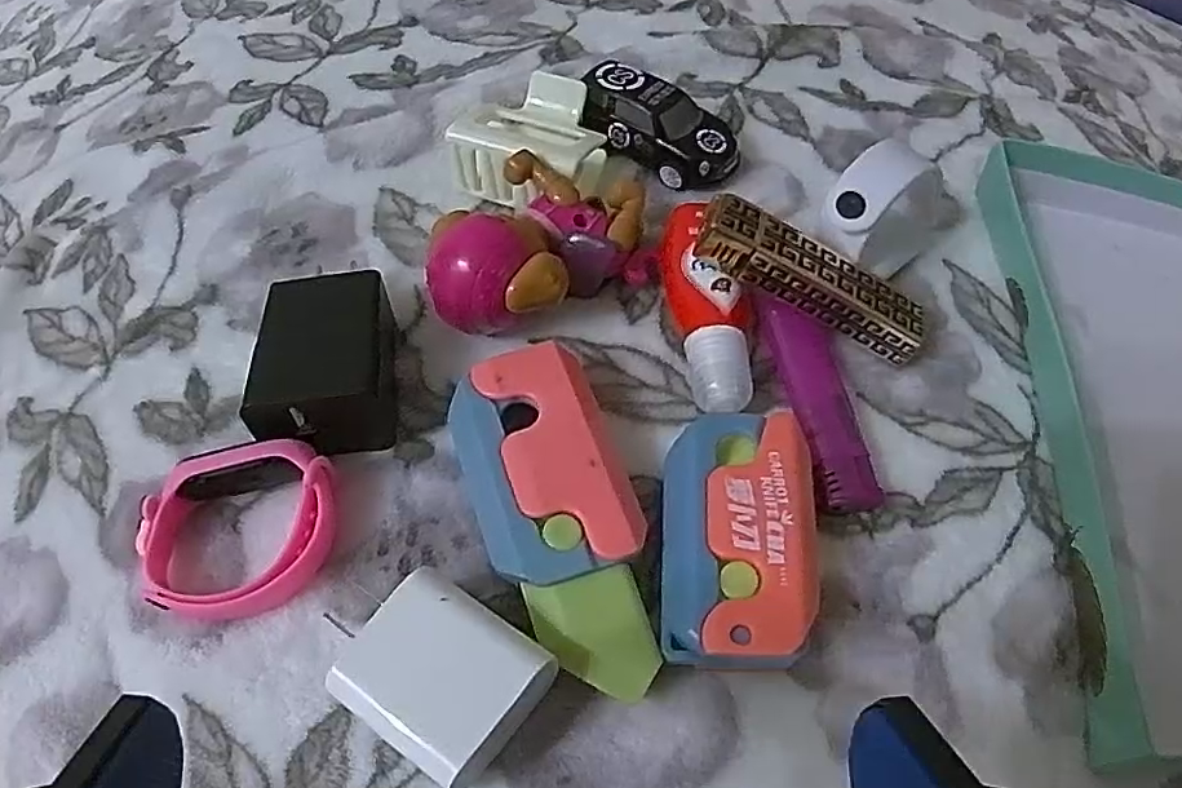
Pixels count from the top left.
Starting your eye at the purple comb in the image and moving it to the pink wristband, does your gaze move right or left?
Left
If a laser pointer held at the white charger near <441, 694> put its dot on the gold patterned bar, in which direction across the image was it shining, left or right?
Right
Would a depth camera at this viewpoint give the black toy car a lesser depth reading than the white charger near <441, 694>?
No
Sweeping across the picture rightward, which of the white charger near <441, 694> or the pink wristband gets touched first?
The pink wristband
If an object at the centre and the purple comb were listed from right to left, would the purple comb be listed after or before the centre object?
Before
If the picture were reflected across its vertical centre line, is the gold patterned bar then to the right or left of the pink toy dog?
Left
